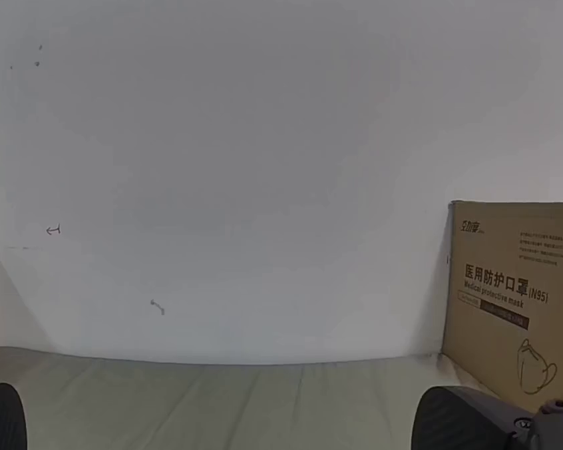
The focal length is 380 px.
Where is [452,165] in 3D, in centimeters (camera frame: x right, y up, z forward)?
(56.5, 18.8, 116.5)

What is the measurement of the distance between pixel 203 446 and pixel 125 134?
0.85 m

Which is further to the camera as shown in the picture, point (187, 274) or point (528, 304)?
point (187, 274)

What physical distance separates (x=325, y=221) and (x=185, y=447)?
721mm

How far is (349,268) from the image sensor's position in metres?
1.14

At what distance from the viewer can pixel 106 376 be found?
2.972ft

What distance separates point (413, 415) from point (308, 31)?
1.10m

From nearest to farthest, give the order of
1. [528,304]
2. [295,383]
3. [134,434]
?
[134,434]
[528,304]
[295,383]

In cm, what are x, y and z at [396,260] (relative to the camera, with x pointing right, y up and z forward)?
(36.3, -11.1, 115.7)

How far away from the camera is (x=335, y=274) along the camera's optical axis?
1131 millimetres

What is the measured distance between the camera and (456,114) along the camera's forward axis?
1.16m

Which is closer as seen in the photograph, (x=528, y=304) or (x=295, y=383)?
(x=528, y=304)

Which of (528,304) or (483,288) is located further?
(483,288)

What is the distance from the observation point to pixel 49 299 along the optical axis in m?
1.01

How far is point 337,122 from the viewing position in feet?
3.63

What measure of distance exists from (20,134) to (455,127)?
1.41m

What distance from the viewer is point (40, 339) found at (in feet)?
3.31

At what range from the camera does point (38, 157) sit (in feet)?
3.23

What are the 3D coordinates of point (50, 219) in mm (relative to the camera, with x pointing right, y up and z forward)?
(-698, 13, 1002)

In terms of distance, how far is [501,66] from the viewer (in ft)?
3.84

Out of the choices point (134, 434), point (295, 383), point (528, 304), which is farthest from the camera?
point (295, 383)

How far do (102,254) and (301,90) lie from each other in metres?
0.77

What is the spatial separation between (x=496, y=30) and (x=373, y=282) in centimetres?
103.2
